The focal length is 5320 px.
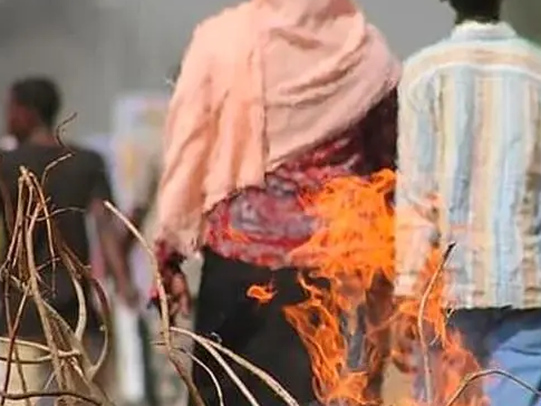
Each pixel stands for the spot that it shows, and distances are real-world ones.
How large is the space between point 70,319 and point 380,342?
5.86 m

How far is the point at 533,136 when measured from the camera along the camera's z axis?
1618 cm

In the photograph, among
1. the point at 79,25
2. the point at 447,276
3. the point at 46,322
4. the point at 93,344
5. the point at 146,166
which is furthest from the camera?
the point at 79,25

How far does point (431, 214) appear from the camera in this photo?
16.0 metres

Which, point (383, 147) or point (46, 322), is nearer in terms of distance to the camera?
point (46, 322)

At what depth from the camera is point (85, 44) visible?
62593mm

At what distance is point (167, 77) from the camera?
1805cm

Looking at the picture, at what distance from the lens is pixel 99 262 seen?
30.1 meters

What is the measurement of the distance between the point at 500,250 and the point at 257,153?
80 centimetres

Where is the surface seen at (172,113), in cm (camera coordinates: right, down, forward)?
(-31, -28, 1657)

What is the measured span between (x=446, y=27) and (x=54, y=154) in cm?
429

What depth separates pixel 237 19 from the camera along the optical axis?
16.6 metres

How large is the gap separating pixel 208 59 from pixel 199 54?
58 mm

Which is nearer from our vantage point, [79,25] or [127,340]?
[127,340]

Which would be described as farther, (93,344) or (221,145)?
(93,344)

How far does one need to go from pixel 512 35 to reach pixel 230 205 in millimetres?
1051

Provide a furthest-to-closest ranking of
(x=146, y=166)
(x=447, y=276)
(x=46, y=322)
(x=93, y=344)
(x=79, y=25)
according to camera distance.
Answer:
(x=79, y=25), (x=146, y=166), (x=93, y=344), (x=447, y=276), (x=46, y=322)

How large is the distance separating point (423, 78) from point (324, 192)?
0.47 meters

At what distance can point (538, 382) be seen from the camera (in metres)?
16.1

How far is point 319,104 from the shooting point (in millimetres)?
16330

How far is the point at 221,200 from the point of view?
53.2 ft

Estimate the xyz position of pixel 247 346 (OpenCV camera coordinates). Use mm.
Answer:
(-73, 447, 16561)

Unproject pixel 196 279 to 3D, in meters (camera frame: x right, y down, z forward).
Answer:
(-0.23, 0.24, 16.80)
